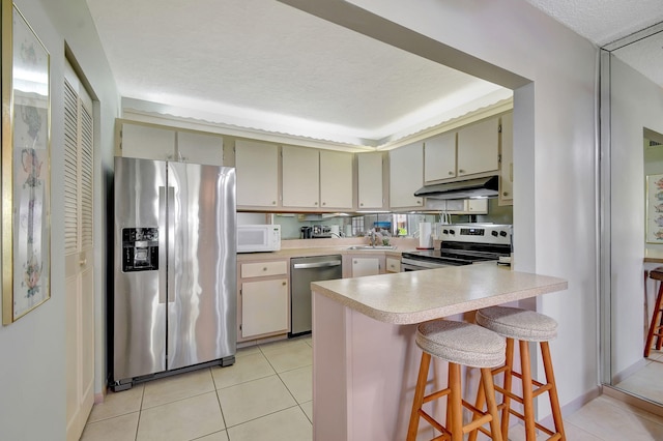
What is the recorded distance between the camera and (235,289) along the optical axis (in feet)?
8.54

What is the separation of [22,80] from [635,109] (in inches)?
130

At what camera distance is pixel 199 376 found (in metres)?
2.39

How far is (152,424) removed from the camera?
71.0 inches

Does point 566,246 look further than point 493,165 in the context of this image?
No

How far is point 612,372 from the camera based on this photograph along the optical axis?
2.08m

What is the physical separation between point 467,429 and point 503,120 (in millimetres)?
2261

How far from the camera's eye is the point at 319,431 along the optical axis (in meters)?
1.36

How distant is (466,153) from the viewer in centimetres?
276

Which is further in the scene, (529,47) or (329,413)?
(529,47)

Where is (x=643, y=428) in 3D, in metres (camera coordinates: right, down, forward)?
(1.82, 1.21, 1.75)

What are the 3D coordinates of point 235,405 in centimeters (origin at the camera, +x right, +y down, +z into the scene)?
(-64, 123, 199)

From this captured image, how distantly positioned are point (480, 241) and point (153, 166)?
2.78m

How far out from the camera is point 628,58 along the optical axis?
2.05 metres

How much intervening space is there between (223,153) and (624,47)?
10.5 ft

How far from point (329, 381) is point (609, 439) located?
1657 millimetres

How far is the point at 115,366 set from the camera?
2.13 metres

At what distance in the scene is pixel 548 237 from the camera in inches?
69.3

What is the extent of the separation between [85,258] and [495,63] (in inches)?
99.9

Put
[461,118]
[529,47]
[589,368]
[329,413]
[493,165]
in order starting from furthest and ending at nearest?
[461,118], [493,165], [589,368], [529,47], [329,413]

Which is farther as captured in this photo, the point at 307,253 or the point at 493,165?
the point at 307,253

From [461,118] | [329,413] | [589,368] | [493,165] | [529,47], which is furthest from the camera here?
[461,118]

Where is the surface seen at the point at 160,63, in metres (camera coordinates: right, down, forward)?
(-1.33, -1.22, 2.33)
